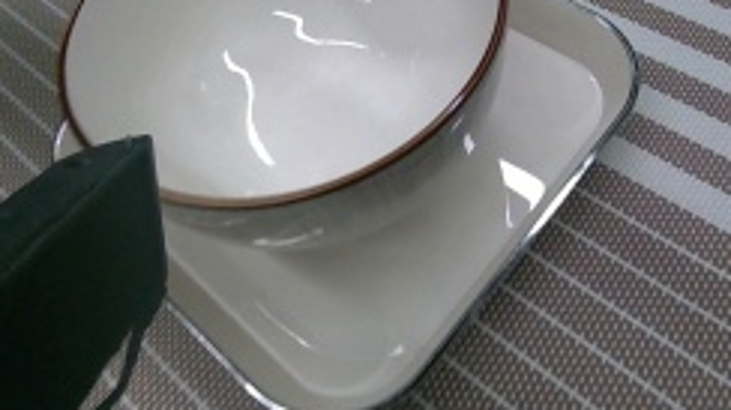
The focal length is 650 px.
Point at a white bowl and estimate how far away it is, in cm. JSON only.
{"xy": [223, 37], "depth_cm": 19.4}
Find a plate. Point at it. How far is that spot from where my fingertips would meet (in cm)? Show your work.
Where the fingertips would meet: at (460, 151), depth ~ 11.2 cm
Plate: at (328, 321), depth ~ 18.5 cm
Forward = object depth - fingertip depth = 18.5 - 11.2 = 7.3 cm
Right of the fingertips ~ -3.2 cm
Down from the fingertips ~ 5.3 cm
Total distance = sqrt(forward**2 + right**2 + down**2) = sqrt(7.3**2 + (-3.2)**2 + 5.3**2) = 9.6 cm
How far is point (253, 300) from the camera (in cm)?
19.2
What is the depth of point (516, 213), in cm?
19.5
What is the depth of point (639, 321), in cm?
17.5
